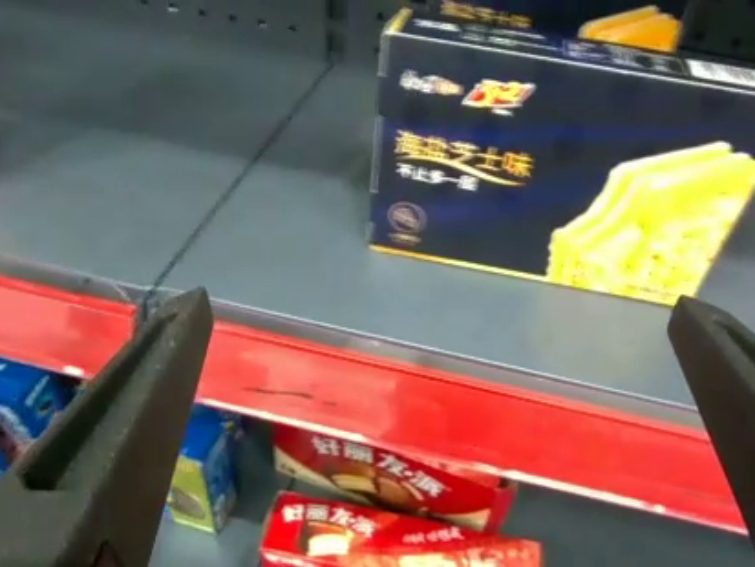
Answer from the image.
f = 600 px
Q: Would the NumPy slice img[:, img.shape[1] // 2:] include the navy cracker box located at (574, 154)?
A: yes
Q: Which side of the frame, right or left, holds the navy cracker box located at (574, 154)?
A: right
